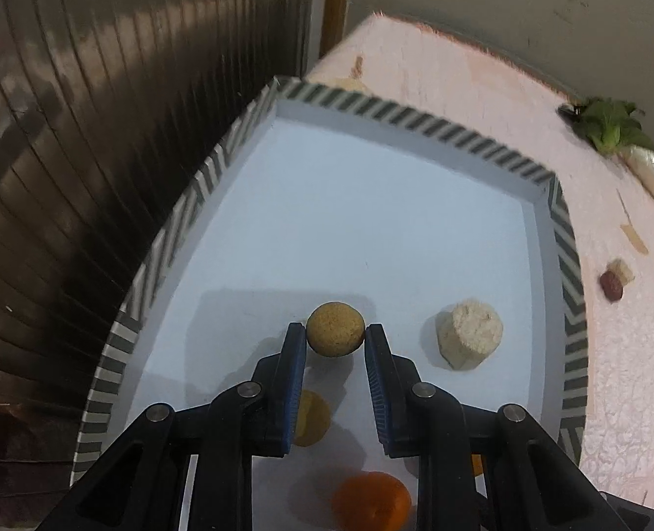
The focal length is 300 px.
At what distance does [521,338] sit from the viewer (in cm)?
15.2

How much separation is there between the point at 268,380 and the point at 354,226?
4.31 inches

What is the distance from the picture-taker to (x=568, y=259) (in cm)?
15.0

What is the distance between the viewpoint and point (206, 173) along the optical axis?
0.456 ft

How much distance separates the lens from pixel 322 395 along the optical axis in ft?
0.427

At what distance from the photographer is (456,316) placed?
5.26 inches

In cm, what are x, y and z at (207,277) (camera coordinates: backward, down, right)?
(-14.9, 0.6, -6.2)

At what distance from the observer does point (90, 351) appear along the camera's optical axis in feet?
0.807

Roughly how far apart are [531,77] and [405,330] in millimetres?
559

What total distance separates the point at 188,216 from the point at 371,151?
0.436 ft

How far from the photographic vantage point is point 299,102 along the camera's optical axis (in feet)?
0.638

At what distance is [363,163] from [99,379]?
0.195m

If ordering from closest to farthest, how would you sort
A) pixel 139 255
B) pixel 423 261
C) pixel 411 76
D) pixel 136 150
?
pixel 423 261 < pixel 136 150 < pixel 411 76 < pixel 139 255

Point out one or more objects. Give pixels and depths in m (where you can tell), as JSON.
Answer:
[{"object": "pink cloth", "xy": [632, 384]}, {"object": "dark slatted wall", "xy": [43, 163]}, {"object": "banana chunk", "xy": [470, 333], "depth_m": 0.129}, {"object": "striped-rimmed tray", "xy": [389, 115], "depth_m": 0.188}, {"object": "jujube", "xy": [611, 284]}, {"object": "round tan fruit", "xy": [335, 330], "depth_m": 0.112}]

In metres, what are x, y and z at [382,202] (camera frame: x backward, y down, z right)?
(-0.184, -0.039, 0.034)

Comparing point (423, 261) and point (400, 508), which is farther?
point (423, 261)

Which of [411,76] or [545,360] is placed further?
[411,76]

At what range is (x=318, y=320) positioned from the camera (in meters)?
0.117
